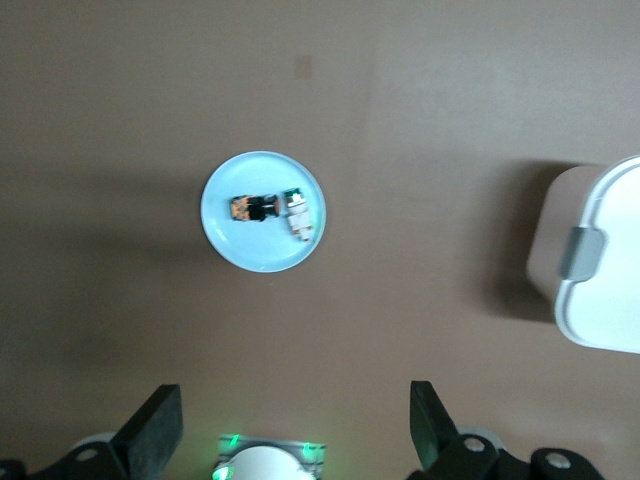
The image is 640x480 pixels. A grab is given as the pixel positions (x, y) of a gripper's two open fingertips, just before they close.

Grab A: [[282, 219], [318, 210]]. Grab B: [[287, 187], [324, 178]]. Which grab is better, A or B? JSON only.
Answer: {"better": "A", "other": "finger_hits_object"}

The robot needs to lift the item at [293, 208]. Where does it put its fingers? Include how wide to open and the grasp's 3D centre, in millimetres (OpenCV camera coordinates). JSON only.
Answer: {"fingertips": [[284, 218], [316, 208]], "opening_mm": 50, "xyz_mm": [-35, -47, 585]}

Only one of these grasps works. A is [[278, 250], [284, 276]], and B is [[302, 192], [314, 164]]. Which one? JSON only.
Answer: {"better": "A", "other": "blocked"}

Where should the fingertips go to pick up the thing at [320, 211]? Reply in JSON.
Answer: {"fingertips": [[266, 280], [271, 249]]}

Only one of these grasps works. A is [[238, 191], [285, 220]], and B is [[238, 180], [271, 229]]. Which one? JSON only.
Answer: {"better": "B", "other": "slips"}

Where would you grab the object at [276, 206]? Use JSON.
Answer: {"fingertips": [[255, 188], [257, 225]]}

